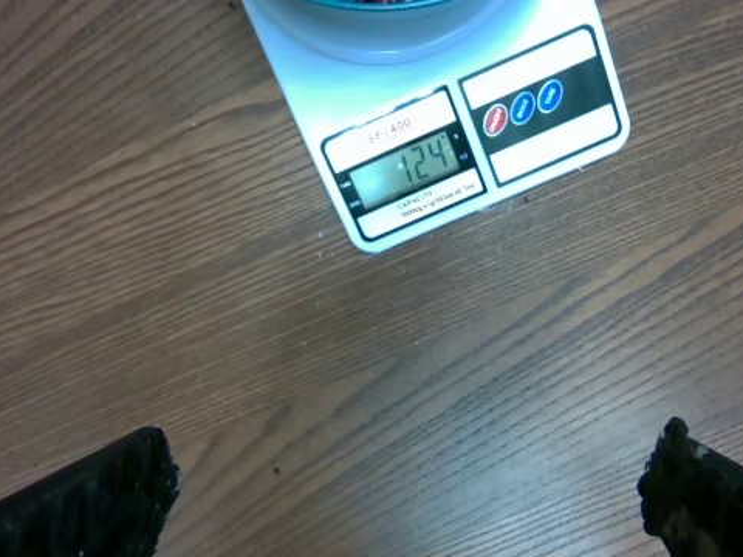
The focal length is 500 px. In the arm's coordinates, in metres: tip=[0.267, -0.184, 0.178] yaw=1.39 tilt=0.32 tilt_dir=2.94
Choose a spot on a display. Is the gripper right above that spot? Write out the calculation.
Display: at (423, 161)
Spot straight below the gripper: (416, 294)
Error right in the image ≈ 0.003 m
Error up in the image ≈ 0.071 m
Image right, in the arm's axes = (cos(yaw), sin(yaw)) = (cos(1.39), sin(1.39)) = (0.180, 0.984)
Image up, in the arm's axes = (-sin(yaw), cos(yaw)) = (-0.984, 0.180)
Move = error right × image right + error up × image up = 0.003 × (0.180, 0.984) + 0.071 × (-0.984, 0.180) = (-0.069, 0.016) m
New position = tip + move = (0.267, -0.184) + (-0.069, 0.016) = (0.198, -0.168) m
Distance to move = √((-0.069)² + 0.016²) = 0.071 m
Lined up (within 0.02 m)? 0.071 ≥ 0.02, so no
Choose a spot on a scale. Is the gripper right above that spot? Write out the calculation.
Scale: at (454, 98)
Spot straight below the gripper: (416, 294)
Error right in the image ≈ 0.018 m
Error up in the image ≈ 0.101 m
Image right, in the arm's axes = (cos(yaw), sin(yaw)) = (cos(1.39), sin(1.39)) = (0.180, 0.984)
Image up, in the arm's axes = (-sin(yaw), cos(yaw)) = (-0.984, 0.180)
Move = error right × image right + error up × image up = 0.018 × (0.180, 0.984) + 0.101 × (-0.984, 0.180) = (-0.096, 0.036) m
New position = tip + move = (0.267, -0.184) + (-0.096, 0.036) = (0.171, -0.148) m
Distance to move = √((-0.096)² + 0.036²) = 0.103 m
Lined up (within 0.02 m)? 0.103 ≥ 0.02, so no
